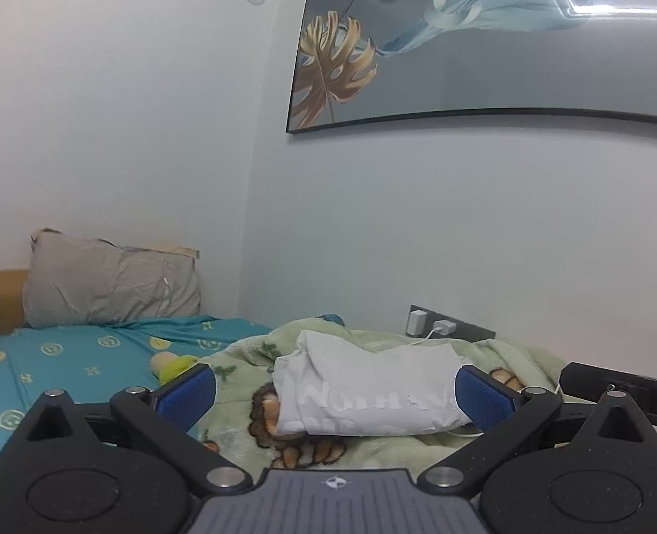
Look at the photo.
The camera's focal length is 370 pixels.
### What's the z-distance of point (627, 122) from the camera in centimeters?
52.5

### Which sits in front relative to the camera, point (626, 189) or point (438, 183)?
point (626, 189)

### Point (321, 240) — depth in centimeters?
126.4

### How far back from the lens is point (33, 287) in centimeters?
98.0

